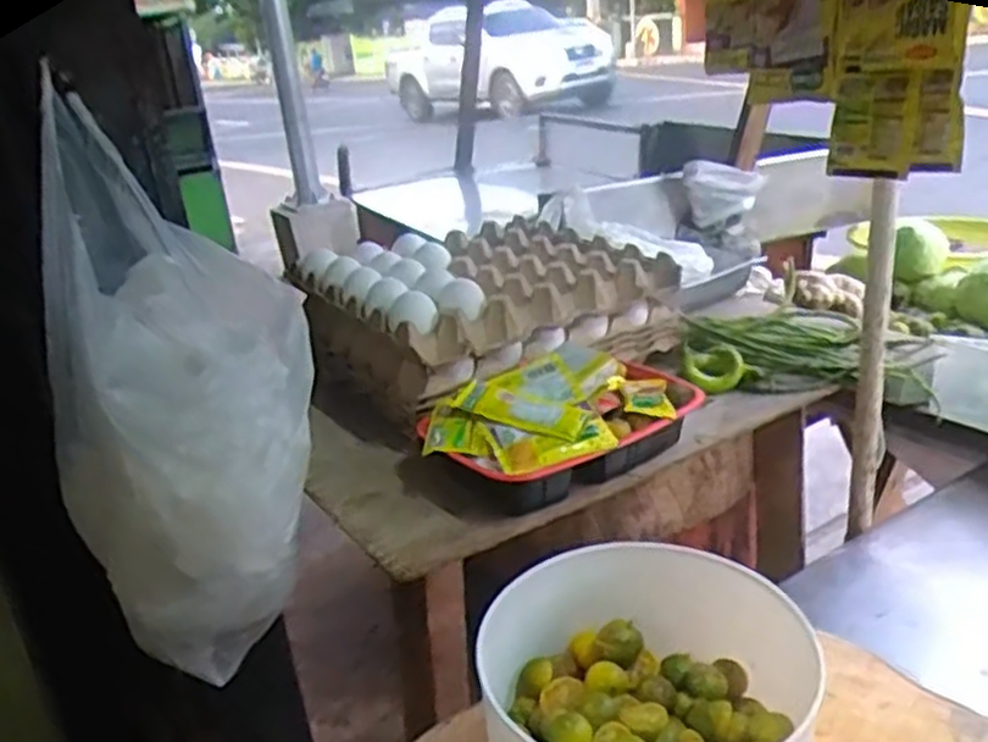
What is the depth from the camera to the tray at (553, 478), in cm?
69.7
